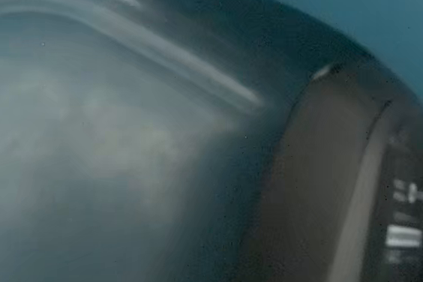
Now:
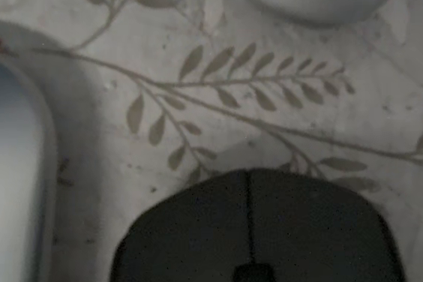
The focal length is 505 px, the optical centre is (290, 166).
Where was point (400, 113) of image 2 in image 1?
out of view
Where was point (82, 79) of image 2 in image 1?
out of view
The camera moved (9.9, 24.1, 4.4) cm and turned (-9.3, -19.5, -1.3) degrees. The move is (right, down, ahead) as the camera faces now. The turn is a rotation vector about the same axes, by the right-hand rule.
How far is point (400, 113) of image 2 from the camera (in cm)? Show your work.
Same point in image 1: out of view, so can't triangulate
Depth by eye ≈ 10.6 cm
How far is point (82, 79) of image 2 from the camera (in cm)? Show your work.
Same point in image 1: out of view, so can't triangulate
Depth by eye ≈ 10.4 cm
